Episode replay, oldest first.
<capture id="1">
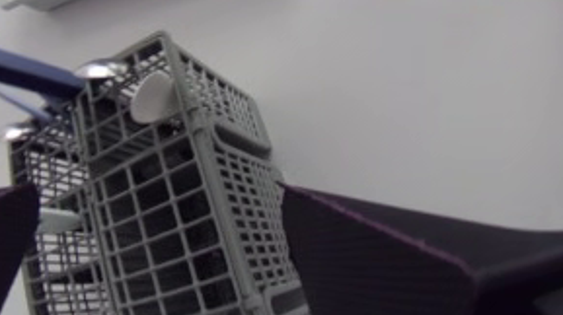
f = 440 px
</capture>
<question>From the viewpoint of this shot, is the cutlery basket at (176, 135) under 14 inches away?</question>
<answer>yes</answer>
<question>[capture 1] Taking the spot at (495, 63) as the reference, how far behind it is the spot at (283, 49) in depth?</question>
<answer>2.4 inches</answer>
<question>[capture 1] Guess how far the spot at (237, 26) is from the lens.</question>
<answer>13.9 inches</answer>
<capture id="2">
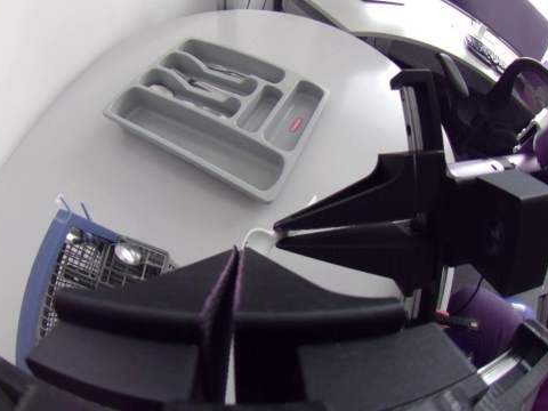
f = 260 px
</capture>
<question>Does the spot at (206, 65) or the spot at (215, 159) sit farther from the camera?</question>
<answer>the spot at (206, 65)</answer>
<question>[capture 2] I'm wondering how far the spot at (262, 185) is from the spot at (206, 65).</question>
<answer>13.2 inches</answer>
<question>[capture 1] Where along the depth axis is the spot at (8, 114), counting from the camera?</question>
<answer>17.8 inches</answer>
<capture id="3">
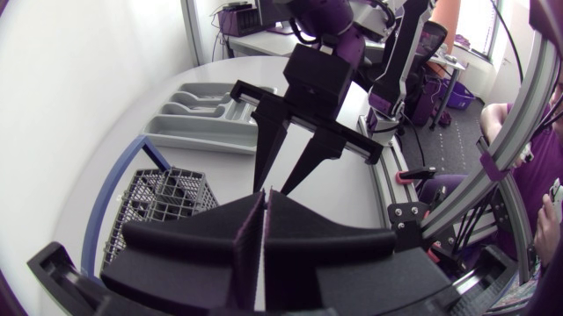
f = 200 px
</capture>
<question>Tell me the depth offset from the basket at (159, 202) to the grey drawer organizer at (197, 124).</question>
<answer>10.7 inches</answer>
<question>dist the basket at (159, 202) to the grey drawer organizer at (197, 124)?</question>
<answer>12.1 inches</answer>
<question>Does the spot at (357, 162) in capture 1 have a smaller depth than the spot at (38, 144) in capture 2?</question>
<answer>yes</answer>
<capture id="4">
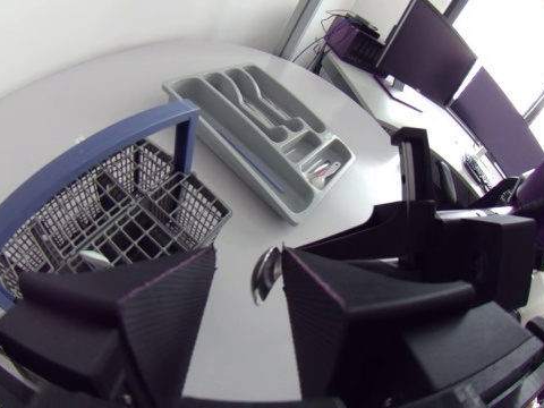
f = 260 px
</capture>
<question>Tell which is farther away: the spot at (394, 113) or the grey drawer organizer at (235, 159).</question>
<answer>the spot at (394, 113)</answer>
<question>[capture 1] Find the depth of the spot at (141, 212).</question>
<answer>8.4 inches</answer>
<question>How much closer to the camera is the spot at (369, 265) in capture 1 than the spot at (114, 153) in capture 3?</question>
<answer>17.0 inches</answer>
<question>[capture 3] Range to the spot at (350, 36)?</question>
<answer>6.5 inches</answer>
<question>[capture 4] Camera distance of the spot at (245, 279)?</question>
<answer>13.7 inches</answer>
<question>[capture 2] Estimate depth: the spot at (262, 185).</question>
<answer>16.4 inches</answer>
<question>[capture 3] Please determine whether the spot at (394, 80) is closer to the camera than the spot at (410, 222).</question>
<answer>no</answer>
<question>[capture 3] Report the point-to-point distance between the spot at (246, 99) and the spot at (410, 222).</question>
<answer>12.2 inches</answer>
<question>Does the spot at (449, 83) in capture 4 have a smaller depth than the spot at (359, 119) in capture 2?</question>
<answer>no</answer>
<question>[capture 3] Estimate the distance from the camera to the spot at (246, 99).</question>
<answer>8.1 inches</answer>
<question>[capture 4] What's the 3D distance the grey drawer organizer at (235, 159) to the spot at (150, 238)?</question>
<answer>9.0 inches</answer>
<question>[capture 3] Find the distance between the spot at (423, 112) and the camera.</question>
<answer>56.7 inches</answer>
